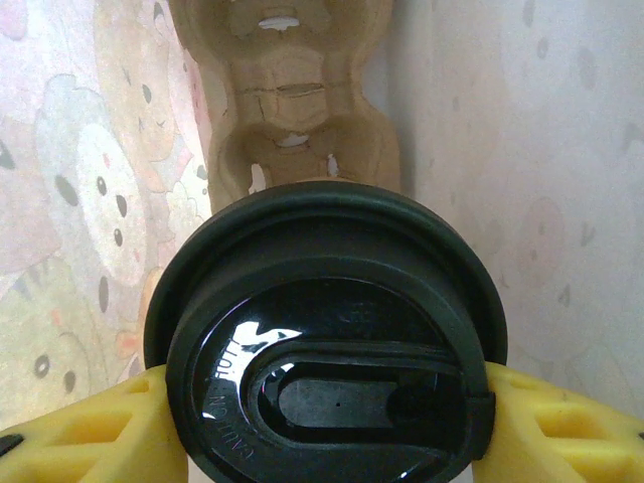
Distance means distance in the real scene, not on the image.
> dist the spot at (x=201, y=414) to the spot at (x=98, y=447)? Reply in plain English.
The spot at (x=98, y=447) lies at a distance from the spot at (x=201, y=414) of about 2.1 centimetres.
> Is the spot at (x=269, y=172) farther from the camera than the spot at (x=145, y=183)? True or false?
true
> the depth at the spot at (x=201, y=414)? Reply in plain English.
The camera's distance to the spot at (x=201, y=414) comes out to 7.8 centimetres.
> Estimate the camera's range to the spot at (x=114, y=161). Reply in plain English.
The depth of the spot at (x=114, y=161) is 13.6 centimetres.
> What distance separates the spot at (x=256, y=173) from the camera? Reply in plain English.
The spot at (x=256, y=173) lies at roughly 21.3 centimetres from the camera.
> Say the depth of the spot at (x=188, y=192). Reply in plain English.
The spot at (x=188, y=192) is at a depth of 19.0 centimetres.
